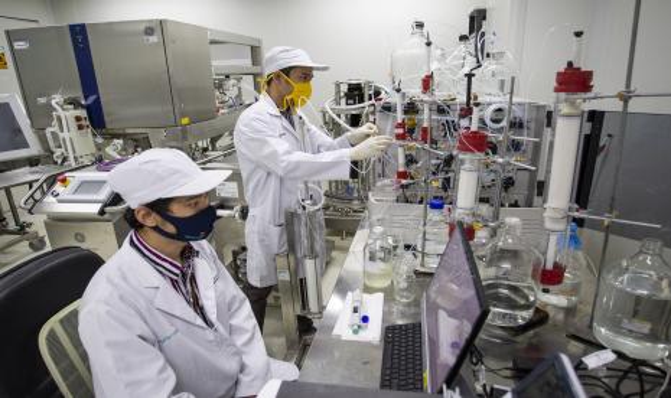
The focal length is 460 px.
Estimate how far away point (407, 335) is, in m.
1.026
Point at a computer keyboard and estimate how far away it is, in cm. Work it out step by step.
Location: (401, 358)
Edges: (400, 390), (406, 323)
Size in the image = √((406 - 400)² + (390 - 323)²) = 67 px
Real size ≈ 13.9 cm
Depth = focal length × real size / size in the image = 460 × 13.9 / 67 = 95.4 cm
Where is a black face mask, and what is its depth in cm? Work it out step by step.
Location: (189, 225)
Edges: (152, 228), (215, 219)
Size in the image = √((215 - 152)² + (228 - 219)²) = 64 px
Real size ≈ 15.2 cm
Depth = focal length × real size / size in the image = 460 × 15.2 / 64 = 109.2 cm
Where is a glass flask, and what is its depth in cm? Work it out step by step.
Location: (510, 277)
Edges: (508, 326), (512, 218)
Size in the image = √((512 - 508)² + (326 - 218)²) = 108 px
Real size ≈ 26.4 cm
Depth = focal length × real size / size in the image = 460 × 26.4 / 108 = 112.4 cm
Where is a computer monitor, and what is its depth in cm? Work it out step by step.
Location: (452, 313)
Edges: (439, 391), (462, 225)
Size in the image = √((462 - 439)² + (391 - 225)²) = 168 px
Real size ≈ 27.9 cm
Depth = focal length × real size / size in the image = 460 × 27.9 / 168 = 76.4 cm
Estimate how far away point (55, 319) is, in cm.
96.7
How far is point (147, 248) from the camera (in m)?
1.082
